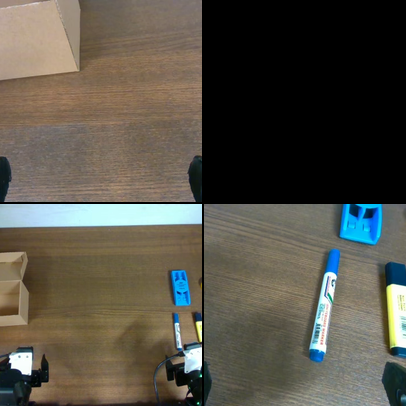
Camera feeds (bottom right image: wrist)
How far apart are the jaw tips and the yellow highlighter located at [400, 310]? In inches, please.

6.1 inches.

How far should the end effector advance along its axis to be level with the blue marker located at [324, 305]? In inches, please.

4.0 inches.

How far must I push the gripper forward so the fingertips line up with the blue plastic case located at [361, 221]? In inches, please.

8.8 inches.

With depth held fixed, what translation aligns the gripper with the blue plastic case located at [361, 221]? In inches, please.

3.7 inches right, then 2.8 inches up.

